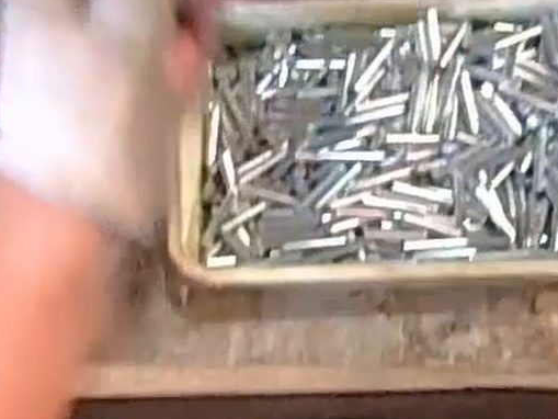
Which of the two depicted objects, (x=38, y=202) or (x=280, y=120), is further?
(x=280, y=120)

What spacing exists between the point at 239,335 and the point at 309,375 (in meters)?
0.038

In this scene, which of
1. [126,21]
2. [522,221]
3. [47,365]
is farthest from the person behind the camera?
[522,221]

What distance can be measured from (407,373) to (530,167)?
0.108m

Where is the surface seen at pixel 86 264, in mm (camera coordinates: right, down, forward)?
(-65, 19, 299)

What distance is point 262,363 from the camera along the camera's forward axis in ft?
1.279

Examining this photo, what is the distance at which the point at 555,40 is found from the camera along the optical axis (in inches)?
15.83

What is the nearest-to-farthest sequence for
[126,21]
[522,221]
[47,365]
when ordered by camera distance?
[126,21], [47,365], [522,221]

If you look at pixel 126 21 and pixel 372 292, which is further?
pixel 372 292

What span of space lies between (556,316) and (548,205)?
2.01 inches

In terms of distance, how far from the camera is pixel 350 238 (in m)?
0.377

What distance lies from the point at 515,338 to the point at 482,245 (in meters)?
0.045

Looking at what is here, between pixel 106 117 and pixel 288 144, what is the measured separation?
0.137 metres

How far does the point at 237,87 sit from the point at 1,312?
0.173 m

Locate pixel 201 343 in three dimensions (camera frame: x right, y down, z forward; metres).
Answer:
(-0.035, 0.062, 0.396)

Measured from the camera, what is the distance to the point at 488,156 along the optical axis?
1.270 ft

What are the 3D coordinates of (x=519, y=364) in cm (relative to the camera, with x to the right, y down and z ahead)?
(10.8, 7.0, 37.8)

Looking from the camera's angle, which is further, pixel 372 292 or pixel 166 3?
pixel 372 292

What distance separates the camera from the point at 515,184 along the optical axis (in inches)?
15.13

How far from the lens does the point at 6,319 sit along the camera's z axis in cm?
28.6

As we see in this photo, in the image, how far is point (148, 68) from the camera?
0.902ft

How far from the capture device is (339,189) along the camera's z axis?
381mm

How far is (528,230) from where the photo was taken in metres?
0.380
